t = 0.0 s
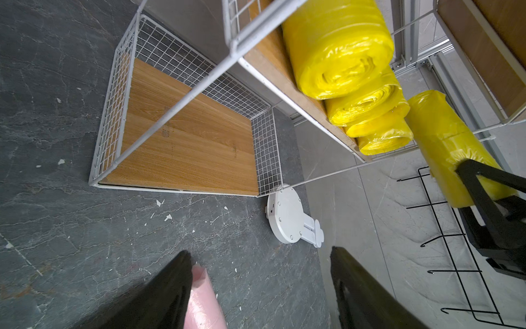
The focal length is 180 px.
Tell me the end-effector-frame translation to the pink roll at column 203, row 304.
7.4 centimeters left, 17.2 centimeters down and 6.7 centimeters forward
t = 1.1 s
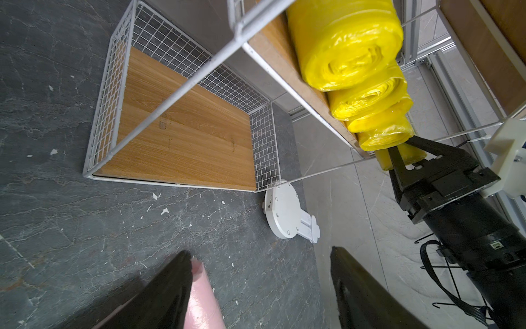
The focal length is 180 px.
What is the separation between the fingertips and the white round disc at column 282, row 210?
33.4 centimeters
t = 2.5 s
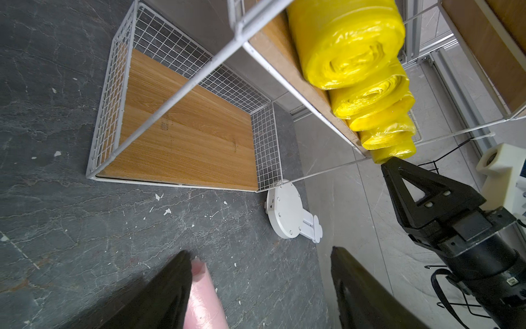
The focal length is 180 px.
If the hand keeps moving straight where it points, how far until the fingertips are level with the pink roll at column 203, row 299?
6.9 centimeters
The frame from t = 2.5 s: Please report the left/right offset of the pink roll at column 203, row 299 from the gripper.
7.4 centimeters left
